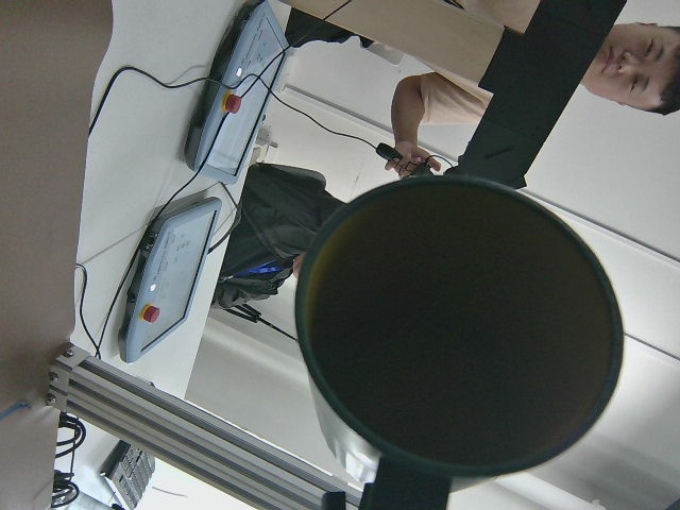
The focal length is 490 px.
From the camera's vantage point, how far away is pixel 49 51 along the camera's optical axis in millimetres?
321

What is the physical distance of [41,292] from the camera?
0.448m

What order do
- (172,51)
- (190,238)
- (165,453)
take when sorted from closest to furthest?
(165,453) → (172,51) → (190,238)

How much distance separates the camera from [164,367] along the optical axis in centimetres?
131.3

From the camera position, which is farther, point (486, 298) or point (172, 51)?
point (172, 51)

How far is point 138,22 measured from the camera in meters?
0.560

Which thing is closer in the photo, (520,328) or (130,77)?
(520,328)

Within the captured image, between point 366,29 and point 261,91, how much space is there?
8.72 inches

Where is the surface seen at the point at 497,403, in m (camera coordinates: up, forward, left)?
(-0.045, 0.154, -0.049)

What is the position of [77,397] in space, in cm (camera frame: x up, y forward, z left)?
(-14.3, 50.5, 27.0)

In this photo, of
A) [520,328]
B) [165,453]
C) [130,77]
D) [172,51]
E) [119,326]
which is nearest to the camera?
[520,328]

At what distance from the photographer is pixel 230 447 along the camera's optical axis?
499mm

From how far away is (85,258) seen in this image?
27.70 inches

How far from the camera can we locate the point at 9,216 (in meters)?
0.363

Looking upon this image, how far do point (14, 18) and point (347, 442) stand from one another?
1.037ft

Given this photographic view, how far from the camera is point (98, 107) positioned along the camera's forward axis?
0.570 meters

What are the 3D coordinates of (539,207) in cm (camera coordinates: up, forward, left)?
(1.3, 12.6, -5.1)

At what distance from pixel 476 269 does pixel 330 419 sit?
0.066m

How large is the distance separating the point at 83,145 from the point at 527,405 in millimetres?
392

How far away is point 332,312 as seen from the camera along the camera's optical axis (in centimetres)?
15.4

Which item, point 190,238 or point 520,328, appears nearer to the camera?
point 520,328

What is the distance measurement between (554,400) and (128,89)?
2.034 ft

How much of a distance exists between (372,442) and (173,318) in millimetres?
1105
